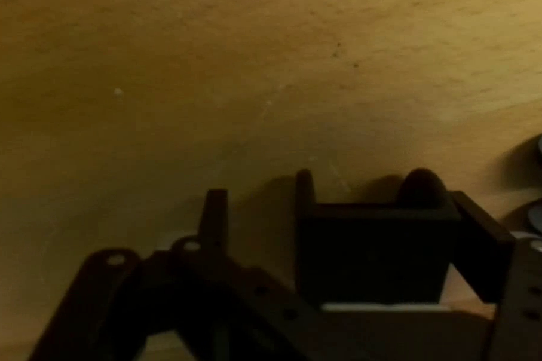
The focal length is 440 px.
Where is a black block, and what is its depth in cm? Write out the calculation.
Position in the image: (376, 254)
Edges: (294, 238), (456, 239)
Size in the image = √((456 - 294)² + (239 - 238)²) = 162 px
True size ≈ 5.0 cm
Depth = focal length · true size / size in the image = 440 · 5.0 / 162 = 13.6 cm
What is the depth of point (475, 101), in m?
0.151
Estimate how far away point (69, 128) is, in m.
0.166
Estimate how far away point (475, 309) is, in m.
0.209
